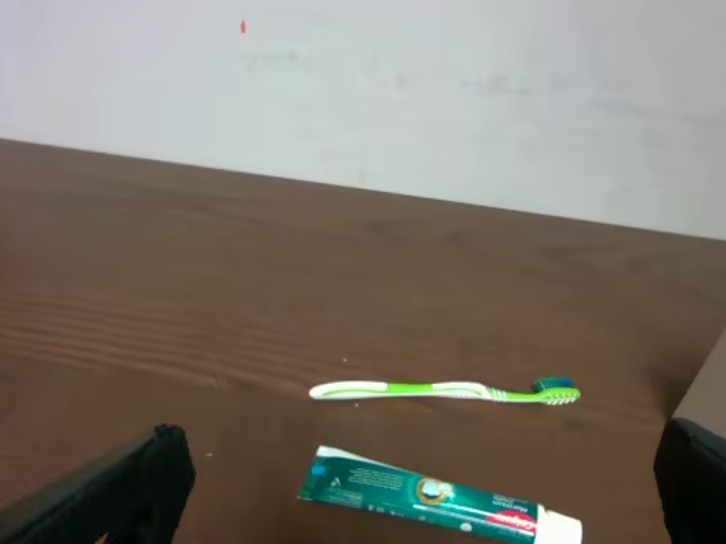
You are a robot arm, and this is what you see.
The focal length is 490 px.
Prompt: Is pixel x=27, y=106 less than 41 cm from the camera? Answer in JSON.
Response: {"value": false}

